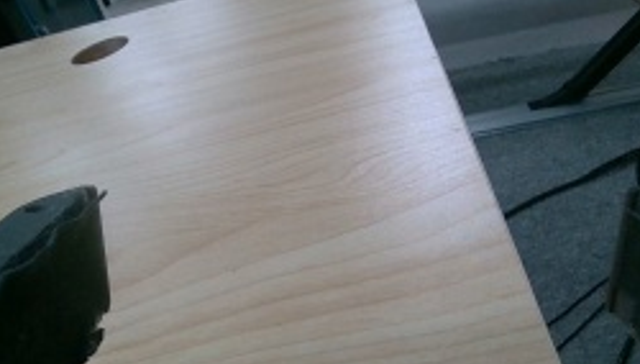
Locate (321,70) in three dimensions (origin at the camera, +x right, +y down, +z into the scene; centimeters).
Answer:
(0.1, -6.3, 31.7)

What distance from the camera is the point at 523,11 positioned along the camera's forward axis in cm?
181.3

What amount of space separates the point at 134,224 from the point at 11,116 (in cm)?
20.3

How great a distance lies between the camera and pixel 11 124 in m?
0.371

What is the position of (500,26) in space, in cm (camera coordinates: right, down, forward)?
(57.2, -49.1, 176.6)

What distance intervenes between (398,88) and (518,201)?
0.920 metres

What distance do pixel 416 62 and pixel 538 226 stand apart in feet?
2.795

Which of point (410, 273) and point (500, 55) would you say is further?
point (500, 55)

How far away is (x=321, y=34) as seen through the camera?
35.9cm

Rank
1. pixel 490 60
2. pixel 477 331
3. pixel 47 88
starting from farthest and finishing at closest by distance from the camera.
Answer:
1. pixel 490 60
2. pixel 47 88
3. pixel 477 331

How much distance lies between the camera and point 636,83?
133.0 centimetres

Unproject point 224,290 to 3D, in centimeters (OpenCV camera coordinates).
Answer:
(-3.4, 3.8, 19.4)

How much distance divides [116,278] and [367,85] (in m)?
0.154

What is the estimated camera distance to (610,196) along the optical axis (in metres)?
1.071

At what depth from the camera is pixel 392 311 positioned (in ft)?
0.555

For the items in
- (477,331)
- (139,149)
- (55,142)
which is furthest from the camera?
(55,142)

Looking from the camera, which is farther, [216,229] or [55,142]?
[55,142]

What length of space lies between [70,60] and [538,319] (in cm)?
41.9

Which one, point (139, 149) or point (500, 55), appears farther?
point (500, 55)

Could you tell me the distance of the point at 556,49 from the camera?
1560 mm

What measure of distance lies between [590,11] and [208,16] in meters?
1.589

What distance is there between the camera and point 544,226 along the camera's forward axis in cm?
105.1

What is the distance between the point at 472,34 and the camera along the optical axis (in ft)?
5.818
